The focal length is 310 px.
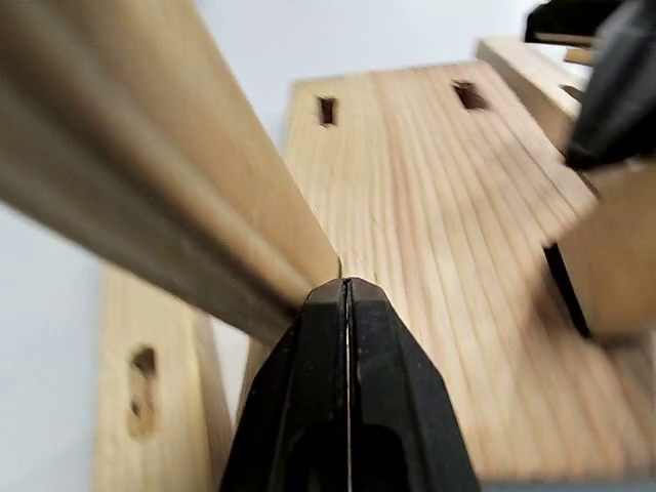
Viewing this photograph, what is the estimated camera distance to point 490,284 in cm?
10.7

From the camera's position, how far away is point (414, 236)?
12.3 centimetres

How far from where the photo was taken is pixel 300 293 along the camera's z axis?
0.085 m

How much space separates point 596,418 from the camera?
3.33 inches

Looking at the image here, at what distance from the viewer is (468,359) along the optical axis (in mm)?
92

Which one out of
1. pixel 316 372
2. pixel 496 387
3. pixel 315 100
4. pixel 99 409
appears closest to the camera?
pixel 316 372

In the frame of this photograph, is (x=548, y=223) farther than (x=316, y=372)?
Yes

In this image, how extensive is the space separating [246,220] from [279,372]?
0.032m

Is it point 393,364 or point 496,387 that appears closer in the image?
point 393,364

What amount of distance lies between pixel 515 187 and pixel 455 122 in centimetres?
5.6

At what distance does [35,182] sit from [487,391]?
0.346ft

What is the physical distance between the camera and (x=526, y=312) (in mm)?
100

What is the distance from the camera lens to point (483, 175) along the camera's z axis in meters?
0.139

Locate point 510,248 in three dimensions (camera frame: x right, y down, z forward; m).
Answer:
(0.063, -0.007, 0.114)

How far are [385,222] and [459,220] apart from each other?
0.029 metres

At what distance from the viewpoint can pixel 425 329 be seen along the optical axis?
0.325 ft

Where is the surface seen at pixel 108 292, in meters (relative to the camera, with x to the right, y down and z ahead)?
(-0.103, 0.012, 0.140)
